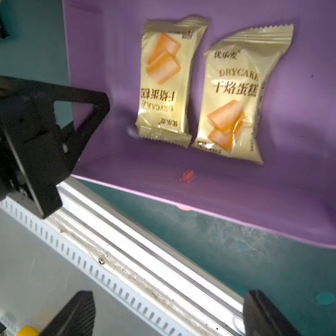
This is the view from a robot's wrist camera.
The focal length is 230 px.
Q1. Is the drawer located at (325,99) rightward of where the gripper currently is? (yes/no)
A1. Yes.

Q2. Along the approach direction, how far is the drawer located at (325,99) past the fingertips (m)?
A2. 0.121

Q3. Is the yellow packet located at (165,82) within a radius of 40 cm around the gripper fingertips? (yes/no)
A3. Yes.

